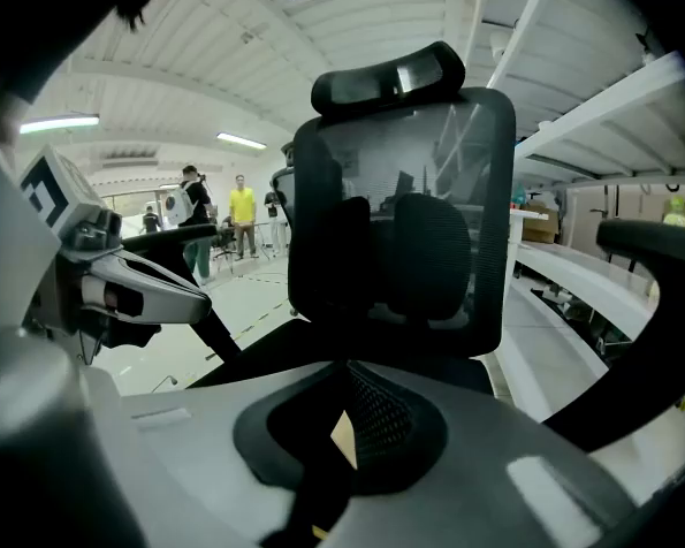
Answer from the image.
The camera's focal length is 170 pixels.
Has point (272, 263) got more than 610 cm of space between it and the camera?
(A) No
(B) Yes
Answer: A
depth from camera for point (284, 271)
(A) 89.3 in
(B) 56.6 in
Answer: A
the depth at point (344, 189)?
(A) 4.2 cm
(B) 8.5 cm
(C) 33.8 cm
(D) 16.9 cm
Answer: C
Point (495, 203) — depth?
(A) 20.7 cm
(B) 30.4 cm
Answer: A
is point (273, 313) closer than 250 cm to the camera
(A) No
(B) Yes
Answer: B
